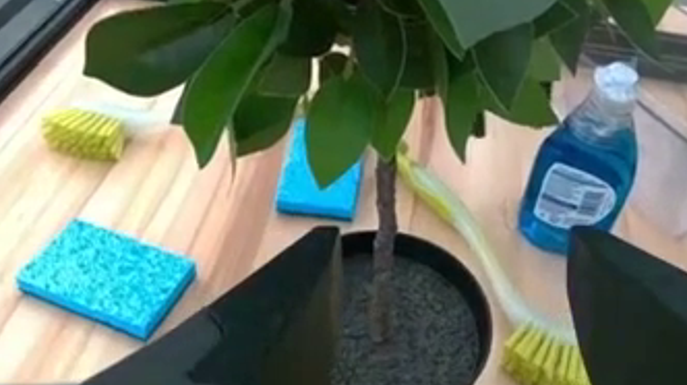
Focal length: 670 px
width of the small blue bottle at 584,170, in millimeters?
about 66 millimeters
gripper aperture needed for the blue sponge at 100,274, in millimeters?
about 62 millimeters
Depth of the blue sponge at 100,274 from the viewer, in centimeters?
about 46.3 centimeters
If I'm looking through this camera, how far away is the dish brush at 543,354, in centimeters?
about 43.3 centimeters
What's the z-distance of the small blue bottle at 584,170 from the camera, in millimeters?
about 484 millimeters
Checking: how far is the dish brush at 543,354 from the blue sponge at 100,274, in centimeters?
about 30.6 centimeters
